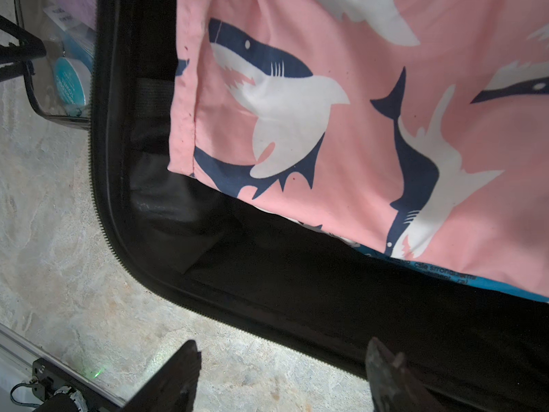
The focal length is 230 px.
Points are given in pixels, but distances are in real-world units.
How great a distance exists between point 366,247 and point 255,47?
14.9 centimetres

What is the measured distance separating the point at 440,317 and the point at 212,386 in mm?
285

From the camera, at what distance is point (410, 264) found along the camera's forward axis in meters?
0.17

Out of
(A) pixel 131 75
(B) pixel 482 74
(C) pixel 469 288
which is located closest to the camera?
(B) pixel 482 74

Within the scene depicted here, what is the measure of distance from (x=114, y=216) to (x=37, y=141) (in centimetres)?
33.0

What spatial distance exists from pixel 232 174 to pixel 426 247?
0.456 ft

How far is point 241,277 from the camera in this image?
17.2cm

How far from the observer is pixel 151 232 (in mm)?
172

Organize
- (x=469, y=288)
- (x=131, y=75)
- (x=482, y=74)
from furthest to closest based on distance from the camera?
(x=469, y=288) > (x=131, y=75) > (x=482, y=74)

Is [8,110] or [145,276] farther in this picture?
[8,110]

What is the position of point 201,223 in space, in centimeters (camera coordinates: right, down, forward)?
(-6.0, 1.4, 19.1)

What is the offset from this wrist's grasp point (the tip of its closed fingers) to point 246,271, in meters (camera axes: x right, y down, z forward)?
(-0.022, -0.008, 0.088)

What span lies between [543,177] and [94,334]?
1.731ft

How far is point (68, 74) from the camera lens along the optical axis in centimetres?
28.9

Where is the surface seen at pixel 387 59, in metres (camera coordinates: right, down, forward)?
(0.067, -0.081, 0.141)

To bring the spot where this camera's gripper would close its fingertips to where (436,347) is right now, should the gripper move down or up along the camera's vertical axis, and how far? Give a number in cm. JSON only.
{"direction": "down", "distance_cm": 2.8}

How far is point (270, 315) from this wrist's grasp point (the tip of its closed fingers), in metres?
0.05

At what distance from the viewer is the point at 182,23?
131 millimetres

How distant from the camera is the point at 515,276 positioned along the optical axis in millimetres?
130

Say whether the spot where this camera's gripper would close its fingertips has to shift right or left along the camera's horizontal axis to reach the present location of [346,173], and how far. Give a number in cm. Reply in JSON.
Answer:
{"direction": "right", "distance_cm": 4.8}

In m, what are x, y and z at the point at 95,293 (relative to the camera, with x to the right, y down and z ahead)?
(-0.273, 0.125, 0.348)

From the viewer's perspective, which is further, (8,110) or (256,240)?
(8,110)

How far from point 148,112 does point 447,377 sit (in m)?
0.24

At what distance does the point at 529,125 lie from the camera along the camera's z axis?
120 mm

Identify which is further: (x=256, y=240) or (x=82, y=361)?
(x=82, y=361)

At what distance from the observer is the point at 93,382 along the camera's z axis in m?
0.37

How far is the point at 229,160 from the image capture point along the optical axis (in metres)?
0.16
